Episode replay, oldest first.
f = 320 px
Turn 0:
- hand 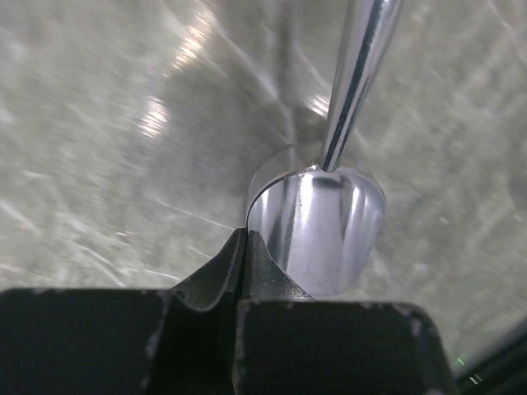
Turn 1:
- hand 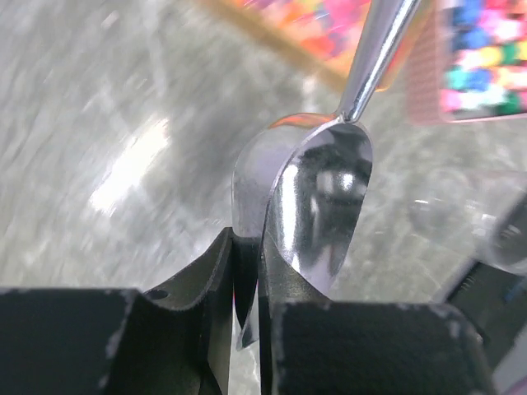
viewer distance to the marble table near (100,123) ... 26cm.
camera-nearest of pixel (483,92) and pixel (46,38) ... Pixel (46,38).
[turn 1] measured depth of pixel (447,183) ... 35cm.
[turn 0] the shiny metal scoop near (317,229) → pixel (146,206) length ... 9cm.
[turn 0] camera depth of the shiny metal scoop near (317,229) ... 15cm.
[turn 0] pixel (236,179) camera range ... 17cm.
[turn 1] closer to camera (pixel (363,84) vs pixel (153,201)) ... Pixel (363,84).
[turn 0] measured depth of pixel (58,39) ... 13cm.
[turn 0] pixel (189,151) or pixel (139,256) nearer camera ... Pixel (189,151).
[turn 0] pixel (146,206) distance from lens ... 17cm.
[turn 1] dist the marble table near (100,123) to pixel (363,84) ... 23cm.
